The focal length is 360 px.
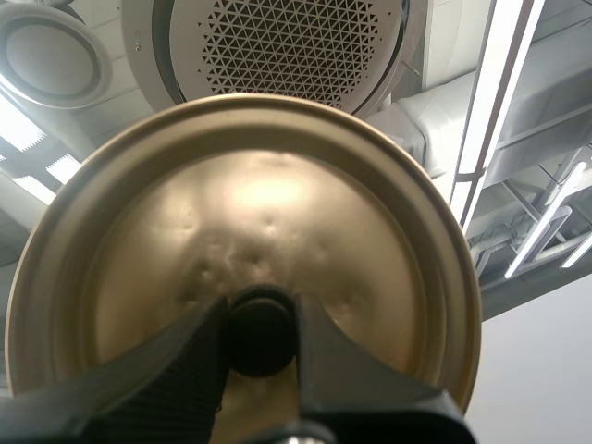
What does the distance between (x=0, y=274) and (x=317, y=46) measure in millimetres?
2856

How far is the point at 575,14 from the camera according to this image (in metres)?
2.27

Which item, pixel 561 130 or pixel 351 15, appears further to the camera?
pixel 561 130

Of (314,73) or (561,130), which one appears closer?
(314,73)

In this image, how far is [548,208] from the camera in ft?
11.38

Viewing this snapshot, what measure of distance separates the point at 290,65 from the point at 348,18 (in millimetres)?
234

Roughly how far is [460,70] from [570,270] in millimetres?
3985

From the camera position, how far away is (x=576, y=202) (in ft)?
13.65

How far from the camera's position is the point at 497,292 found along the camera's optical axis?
4710mm

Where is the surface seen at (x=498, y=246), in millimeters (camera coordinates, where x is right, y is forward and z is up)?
(2342, 4284, -307)

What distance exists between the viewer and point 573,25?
7.428 ft

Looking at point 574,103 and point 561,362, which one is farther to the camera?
point 574,103

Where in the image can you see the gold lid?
(242, 250)

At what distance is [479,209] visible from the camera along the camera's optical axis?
147.66 inches

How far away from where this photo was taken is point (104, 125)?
6.894 ft

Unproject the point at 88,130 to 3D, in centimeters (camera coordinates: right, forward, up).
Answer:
(-125.6, 209.1, 52.9)

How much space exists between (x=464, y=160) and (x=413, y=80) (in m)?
0.56

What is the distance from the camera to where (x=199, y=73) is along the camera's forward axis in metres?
1.08
